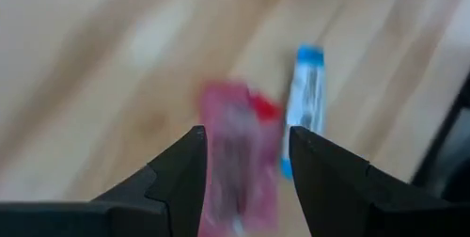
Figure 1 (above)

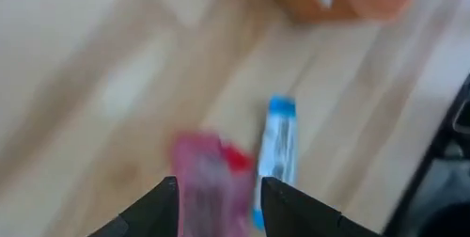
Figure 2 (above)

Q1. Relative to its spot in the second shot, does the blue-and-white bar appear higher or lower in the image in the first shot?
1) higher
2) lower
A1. 1

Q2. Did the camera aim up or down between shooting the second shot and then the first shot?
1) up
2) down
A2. 2

